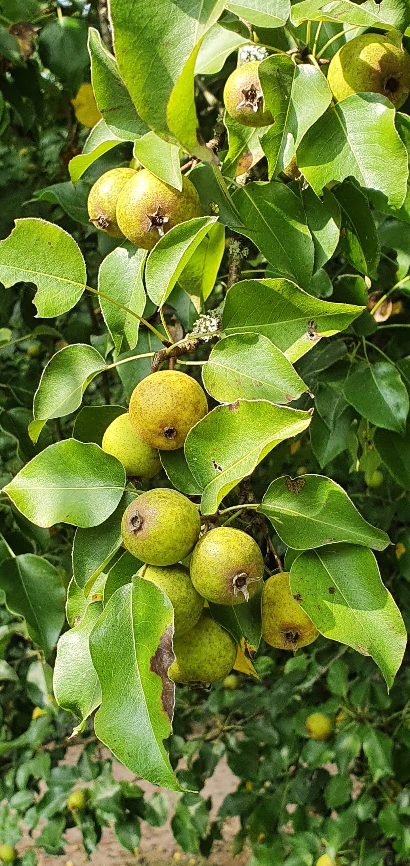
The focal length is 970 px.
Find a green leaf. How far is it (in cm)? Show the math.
Pixel: (135, 679)
Endpoints: (130, 583), (144, 778)
Apparent size = √((144 - 130)² + (778 - 583)²) = 196 px
Physical size ≈ 7.2 cm
Depth = focal length · physical size / apparent size = 970 · 7.2 / 196 = 35.6 cm
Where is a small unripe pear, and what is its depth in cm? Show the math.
Pixel: (153, 208)
Endpoints: (117, 222), (197, 192)
Apparent size = √((197 - 117)² + (222 - 192)²) = 85 px
Physical size ≈ 3.6 cm
Depth = focal length · physical size / apparent size = 970 · 3.6 / 85 = 41.1 cm
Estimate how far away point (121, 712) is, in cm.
35.5
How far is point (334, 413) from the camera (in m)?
0.537
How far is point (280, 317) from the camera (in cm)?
39.9
